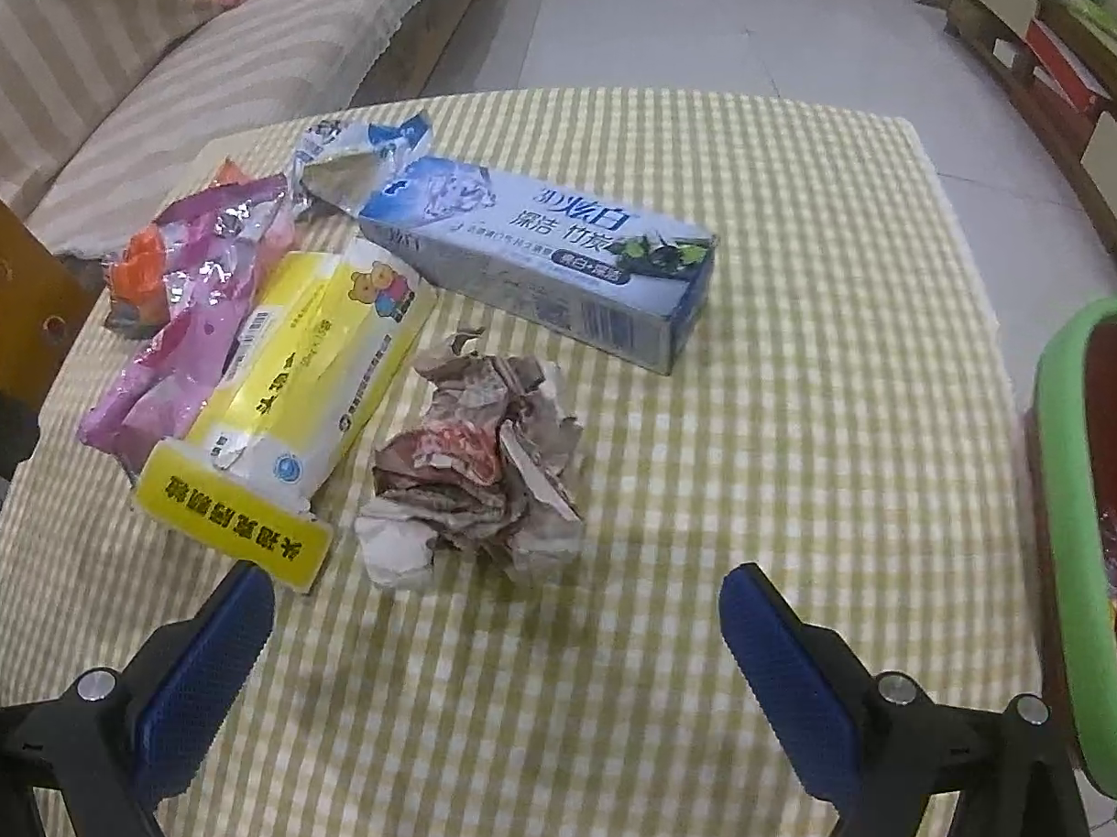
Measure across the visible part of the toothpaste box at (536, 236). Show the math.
Physical size ≈ 5.7 cm
Opposite edges: (507, 312), (557, 186)
Size in the image = √((557 - 507)² + (312 - 186)²) = 136 px
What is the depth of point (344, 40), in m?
0.639
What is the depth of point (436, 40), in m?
0.990
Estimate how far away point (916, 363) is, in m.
0.185
